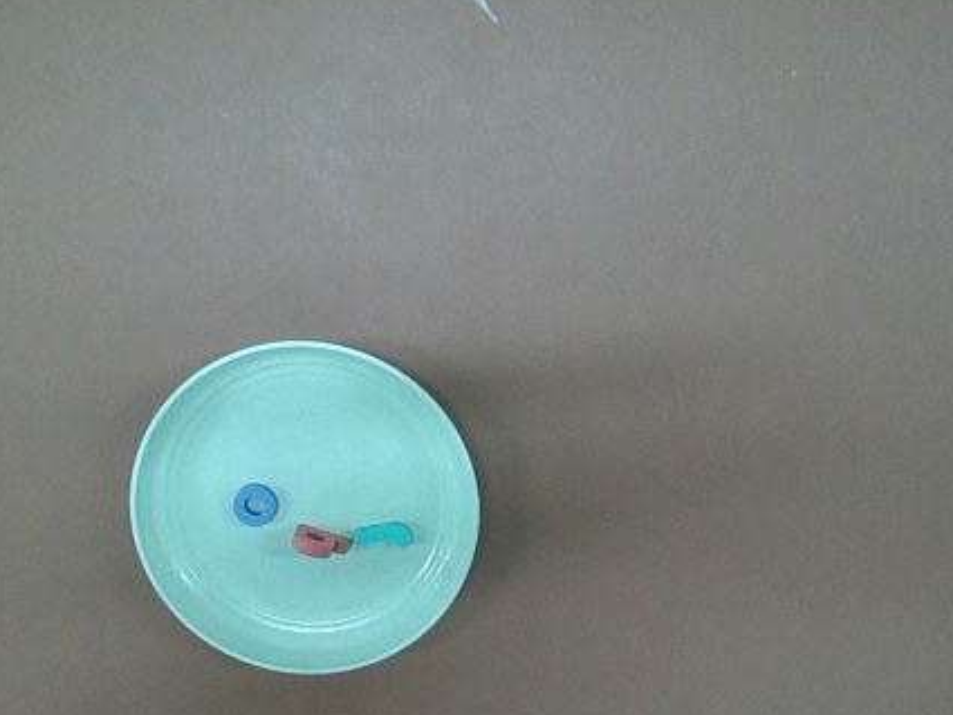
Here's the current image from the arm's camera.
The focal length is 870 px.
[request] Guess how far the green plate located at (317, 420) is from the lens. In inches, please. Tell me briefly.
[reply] Roughly 19.7 inches.
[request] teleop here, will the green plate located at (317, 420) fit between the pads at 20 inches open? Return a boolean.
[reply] True
